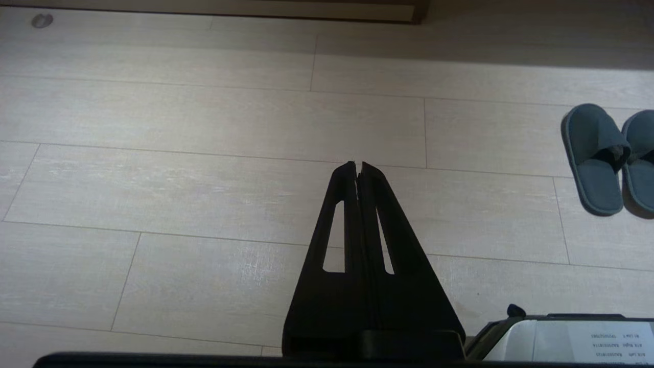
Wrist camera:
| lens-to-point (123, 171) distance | 76.9 centimeters |
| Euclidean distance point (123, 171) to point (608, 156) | 110.3 centimeters |
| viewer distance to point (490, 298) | 64.8 centimeters |
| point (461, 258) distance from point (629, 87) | 63.9 centimeters |
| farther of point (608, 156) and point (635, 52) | point (635, 52) |
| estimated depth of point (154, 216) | 72.6 centimeters |
